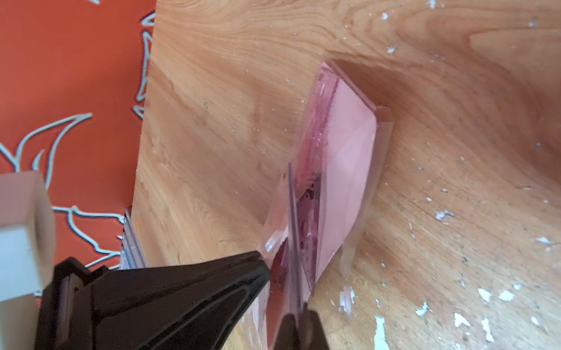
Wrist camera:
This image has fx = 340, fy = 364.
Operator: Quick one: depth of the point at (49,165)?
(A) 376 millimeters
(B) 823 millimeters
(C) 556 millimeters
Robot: C
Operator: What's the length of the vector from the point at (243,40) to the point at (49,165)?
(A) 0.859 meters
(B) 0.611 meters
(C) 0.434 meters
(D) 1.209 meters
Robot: C
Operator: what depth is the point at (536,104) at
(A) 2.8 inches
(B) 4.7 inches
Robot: B
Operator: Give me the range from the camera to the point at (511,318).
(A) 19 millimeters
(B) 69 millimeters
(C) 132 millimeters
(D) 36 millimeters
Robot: C
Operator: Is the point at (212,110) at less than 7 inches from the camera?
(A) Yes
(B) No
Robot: B
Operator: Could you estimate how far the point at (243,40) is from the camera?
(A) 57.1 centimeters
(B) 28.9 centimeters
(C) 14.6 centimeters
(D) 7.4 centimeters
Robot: B
